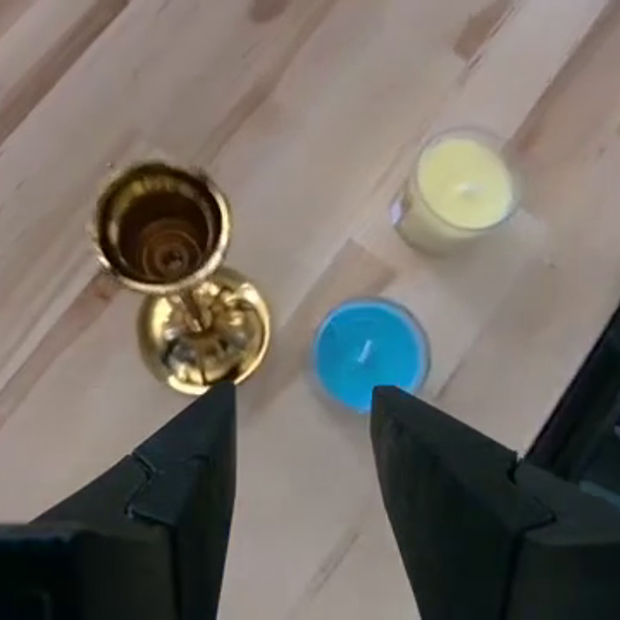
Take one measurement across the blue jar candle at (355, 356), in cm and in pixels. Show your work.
Actual size: about 5.1 cm
Opposite edges: (312, 356), (427, 356)
Apparent size = 427 - 312 = 115 px
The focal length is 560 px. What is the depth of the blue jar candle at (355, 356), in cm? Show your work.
Distance = focal length * actual size / apparent size = 560 * 5.1 / 115 = 24.8 cm
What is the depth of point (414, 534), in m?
0.08
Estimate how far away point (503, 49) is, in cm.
31.6
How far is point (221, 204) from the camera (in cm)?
12.9
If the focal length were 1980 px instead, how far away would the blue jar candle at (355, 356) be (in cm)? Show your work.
Distance = focal length * actual size / apparent size = 1980 * 5.1 / 115 = 87.8 cm
